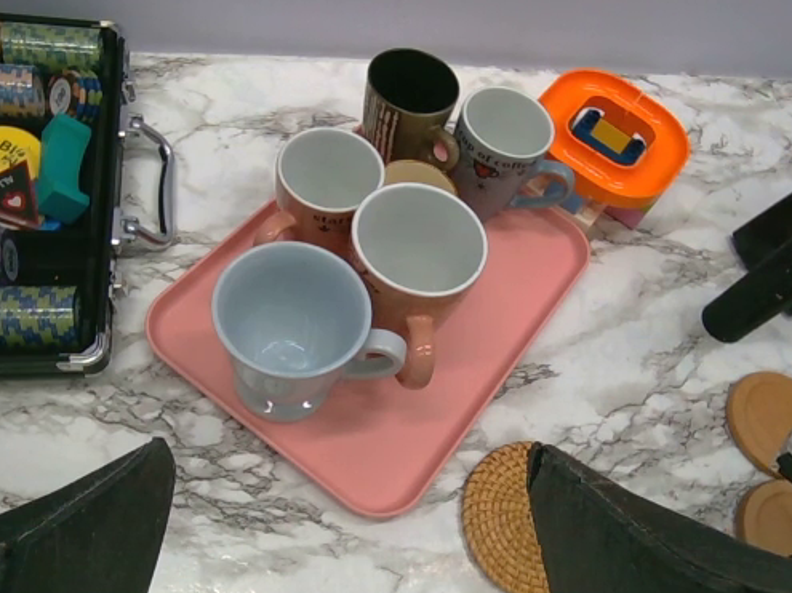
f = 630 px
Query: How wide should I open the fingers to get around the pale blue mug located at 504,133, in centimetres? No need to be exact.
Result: About 8 cm.
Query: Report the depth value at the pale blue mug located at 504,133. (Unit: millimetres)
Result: Somewhere near 462 mm.
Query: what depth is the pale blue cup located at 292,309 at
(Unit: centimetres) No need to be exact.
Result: The depth is 39 cm.
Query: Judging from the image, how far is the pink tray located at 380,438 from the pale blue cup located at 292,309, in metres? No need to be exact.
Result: About 0.10 m.
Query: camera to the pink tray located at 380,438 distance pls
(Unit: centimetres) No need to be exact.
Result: About 42 cm from the camera.
